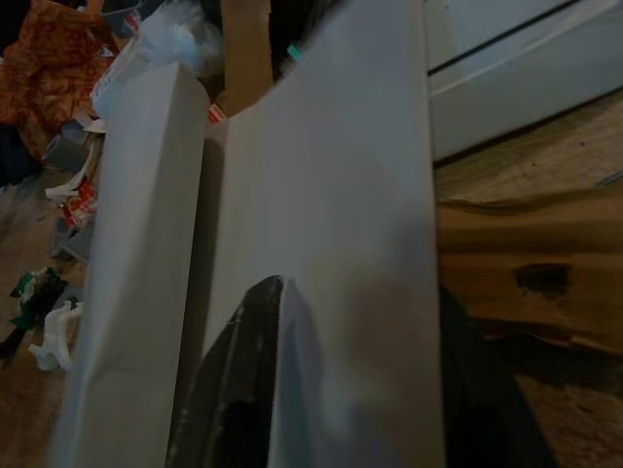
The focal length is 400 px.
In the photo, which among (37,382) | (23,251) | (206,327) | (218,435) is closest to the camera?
(218,435)

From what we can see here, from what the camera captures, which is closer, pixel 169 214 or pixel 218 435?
pixel 218 435

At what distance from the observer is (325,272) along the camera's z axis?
10.4 centimetres

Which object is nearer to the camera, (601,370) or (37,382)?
(601,370)

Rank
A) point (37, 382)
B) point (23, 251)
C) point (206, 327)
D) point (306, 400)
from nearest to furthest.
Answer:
point (306, 400), point (206, 327), point (37, 382), point (23, 251)

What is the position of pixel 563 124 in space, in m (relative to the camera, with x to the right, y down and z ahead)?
(0.092, -0.037, 0.142)

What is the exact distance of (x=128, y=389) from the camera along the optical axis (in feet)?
0.38

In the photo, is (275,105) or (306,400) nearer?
(306,400)

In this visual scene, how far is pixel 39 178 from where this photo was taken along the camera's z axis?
0.56 meters

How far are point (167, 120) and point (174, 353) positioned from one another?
0.09m

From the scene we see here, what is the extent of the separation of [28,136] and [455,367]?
578mm

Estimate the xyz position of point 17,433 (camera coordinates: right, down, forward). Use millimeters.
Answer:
(-234, 165, 318)

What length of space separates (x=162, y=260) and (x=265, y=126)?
0.07 m

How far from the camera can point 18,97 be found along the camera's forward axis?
0.47 m

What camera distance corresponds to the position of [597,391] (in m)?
0.10

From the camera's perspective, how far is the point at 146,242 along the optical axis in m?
0.14

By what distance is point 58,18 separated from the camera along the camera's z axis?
0.45 metres

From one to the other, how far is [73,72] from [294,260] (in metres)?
0.50

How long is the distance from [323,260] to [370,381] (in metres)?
0.03

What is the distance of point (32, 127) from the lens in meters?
0.48

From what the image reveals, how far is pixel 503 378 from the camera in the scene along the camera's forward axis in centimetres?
7.0

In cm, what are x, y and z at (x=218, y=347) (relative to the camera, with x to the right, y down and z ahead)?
(-1.8, 2.4, 7.9)

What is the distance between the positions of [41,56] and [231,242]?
46.0cm
